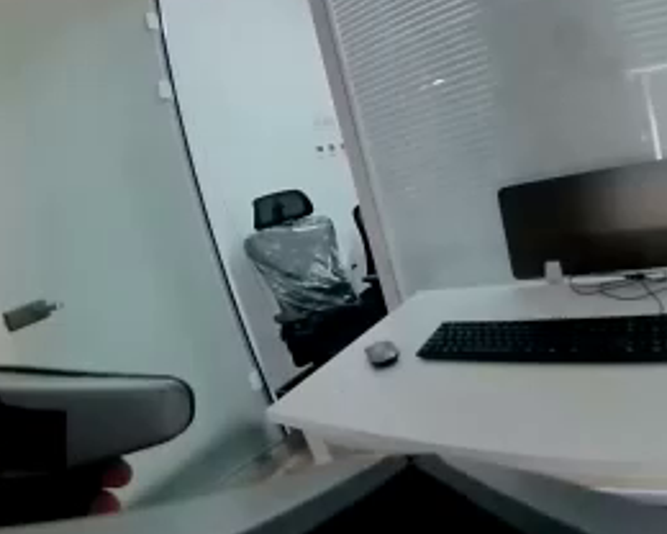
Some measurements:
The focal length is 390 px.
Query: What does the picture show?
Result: A tilted view of an office with a white desk holding a computer screen, a keyboard and a mouse, with a plastic-covered chair behind a glass partition.
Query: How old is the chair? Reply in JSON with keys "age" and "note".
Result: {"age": null, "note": "The chair's age can't be told from the photo."}
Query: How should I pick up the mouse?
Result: Grip it gently by its two sides from above and lift it straight up off the desk.
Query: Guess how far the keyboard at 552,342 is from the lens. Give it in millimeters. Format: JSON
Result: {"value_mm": 545}
